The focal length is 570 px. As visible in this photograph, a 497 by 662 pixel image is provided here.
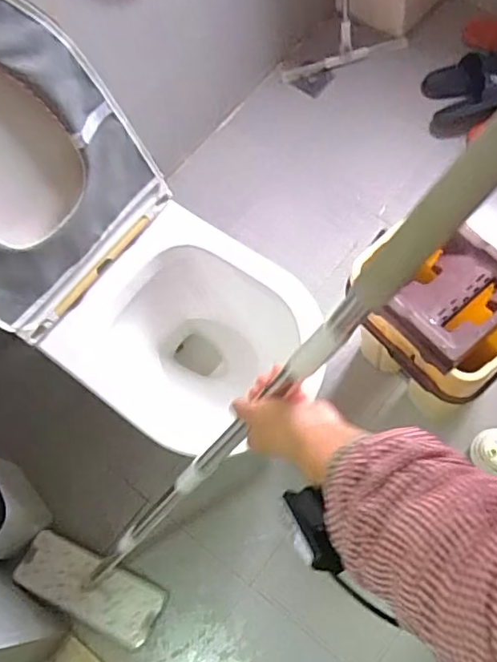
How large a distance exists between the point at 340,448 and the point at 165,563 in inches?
36.63

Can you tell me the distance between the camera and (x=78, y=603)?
1.189 meters

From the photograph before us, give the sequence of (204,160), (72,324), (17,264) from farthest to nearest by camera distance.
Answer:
(204,160) > (72,324) > (17,264)

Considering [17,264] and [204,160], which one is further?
[204,160]

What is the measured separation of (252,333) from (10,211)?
1.647ft

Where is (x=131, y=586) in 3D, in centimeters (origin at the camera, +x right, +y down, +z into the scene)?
(-23.8, 54.6, 119.6)

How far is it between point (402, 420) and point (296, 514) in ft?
3.220

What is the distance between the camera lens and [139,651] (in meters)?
1.152

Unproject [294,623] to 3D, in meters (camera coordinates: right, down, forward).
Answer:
(0.101, 0.609, 1.124)

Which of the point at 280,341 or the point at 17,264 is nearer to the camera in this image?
the point at 17,264

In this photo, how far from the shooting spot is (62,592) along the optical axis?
1.202 metres

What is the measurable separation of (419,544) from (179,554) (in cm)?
101.9

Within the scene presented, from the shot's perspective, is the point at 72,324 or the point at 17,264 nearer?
the point at 17,264

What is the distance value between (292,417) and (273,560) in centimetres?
82.9

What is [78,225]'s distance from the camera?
3.117ft

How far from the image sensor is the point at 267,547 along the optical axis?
1.198 meters

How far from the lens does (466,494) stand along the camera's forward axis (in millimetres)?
322

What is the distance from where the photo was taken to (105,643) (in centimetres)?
116.2

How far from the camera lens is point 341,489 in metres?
0.363

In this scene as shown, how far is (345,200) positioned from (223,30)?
2.129ft

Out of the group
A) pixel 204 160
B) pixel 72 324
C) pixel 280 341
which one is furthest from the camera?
pixel 204 160

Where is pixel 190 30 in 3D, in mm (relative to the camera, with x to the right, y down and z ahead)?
(-143, -822, 1682)

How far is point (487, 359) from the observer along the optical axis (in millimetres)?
910
